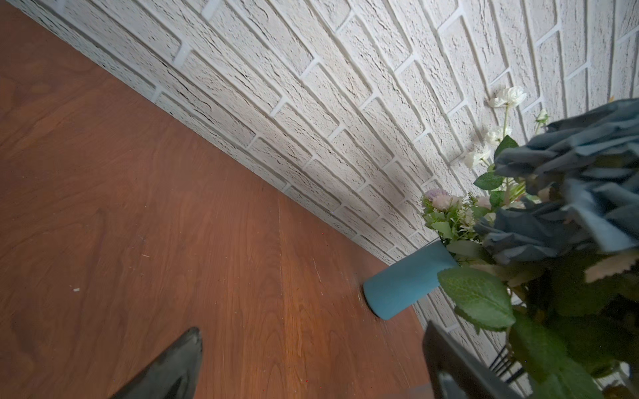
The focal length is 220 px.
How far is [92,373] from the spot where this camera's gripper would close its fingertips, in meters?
0.20

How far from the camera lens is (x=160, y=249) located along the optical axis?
26.1 centimetres

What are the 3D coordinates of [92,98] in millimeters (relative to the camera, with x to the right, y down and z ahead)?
(-312, -145, 315)

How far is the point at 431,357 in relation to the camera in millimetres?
87

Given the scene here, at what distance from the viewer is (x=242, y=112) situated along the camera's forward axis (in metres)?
0.46

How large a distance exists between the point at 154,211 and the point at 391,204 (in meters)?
0.61

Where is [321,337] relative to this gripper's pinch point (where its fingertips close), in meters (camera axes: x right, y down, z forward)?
(0.014, 0.150, 0.278)

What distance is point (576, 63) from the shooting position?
49.4cm

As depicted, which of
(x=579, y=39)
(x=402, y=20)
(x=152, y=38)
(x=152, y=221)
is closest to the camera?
(x=152, y=221)

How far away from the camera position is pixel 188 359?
0.270ft

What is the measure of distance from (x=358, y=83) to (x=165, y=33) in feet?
1.15

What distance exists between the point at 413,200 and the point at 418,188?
43mm

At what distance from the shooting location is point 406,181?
2.149 ft

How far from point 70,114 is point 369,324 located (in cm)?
60.0

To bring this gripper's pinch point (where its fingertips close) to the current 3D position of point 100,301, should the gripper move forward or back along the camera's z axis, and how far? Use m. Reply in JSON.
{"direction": "forward", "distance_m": 0.103}

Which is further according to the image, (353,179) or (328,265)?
(353,179)

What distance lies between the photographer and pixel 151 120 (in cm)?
37.4

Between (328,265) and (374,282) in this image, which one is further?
(374,282)

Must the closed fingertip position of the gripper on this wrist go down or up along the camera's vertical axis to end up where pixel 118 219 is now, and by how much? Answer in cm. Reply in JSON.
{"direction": "up", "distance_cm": 3.9}

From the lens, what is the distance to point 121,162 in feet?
0.95

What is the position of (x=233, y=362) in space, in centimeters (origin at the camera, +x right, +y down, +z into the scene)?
(-8.9, 16.1, 25.0)

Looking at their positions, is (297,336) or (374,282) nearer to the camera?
(297,336)

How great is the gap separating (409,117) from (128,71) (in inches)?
22.30

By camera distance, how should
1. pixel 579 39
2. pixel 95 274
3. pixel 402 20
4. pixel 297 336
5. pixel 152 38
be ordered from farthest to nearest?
pixel 579 39, pixel 402 20, pixel 152 38, pixel 297 336, pixel 95 274

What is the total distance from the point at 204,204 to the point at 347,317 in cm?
34.0

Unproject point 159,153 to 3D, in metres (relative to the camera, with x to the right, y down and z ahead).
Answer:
(-0.238, -0.079, 0.346)

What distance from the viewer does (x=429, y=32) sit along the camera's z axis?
422 mm
